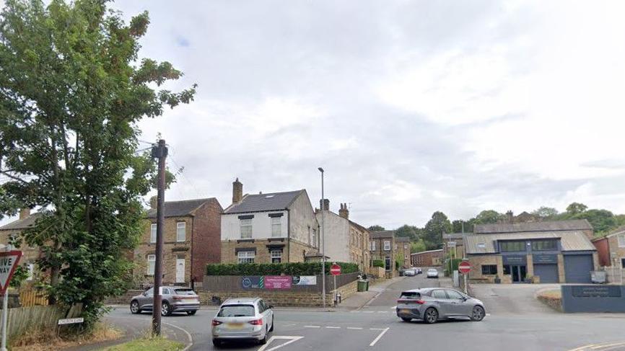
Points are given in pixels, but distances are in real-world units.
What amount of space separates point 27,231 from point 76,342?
368 centimetres

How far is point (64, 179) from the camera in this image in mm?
15039

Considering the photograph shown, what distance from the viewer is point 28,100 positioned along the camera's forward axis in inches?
577

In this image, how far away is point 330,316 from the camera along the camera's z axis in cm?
2481

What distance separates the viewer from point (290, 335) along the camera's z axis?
56.7ft

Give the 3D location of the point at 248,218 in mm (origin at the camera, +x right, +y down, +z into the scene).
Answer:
(-5526, 3746, 43094)

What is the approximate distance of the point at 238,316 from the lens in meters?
15.0

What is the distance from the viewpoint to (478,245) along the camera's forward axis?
63031 millimetres

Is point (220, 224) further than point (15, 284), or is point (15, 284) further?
point (220, 224)

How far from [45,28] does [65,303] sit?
26.9ft

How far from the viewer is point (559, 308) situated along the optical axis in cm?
2992

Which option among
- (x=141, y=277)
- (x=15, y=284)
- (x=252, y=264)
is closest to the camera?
(x=15, y=284)

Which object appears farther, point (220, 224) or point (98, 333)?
point (220, 224)

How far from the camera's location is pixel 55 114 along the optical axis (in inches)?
583

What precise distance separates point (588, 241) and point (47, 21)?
6470cm

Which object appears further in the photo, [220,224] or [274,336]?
[220,224]

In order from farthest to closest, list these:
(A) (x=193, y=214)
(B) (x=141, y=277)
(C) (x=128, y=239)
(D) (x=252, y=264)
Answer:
(A) (x=193, y=214) > (D) (x=252, y=264) > (B) (x=141, y=277) > (C) (x=128, y=239)

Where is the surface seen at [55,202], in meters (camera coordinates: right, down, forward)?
(-7.69, 0.82, 14.88)

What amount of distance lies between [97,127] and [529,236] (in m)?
59.0

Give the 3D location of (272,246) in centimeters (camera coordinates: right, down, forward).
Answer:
(-336, 600, 4181)

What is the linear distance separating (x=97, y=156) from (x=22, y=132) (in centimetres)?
258

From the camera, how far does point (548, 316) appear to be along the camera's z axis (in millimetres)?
26375

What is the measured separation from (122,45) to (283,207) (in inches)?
1033
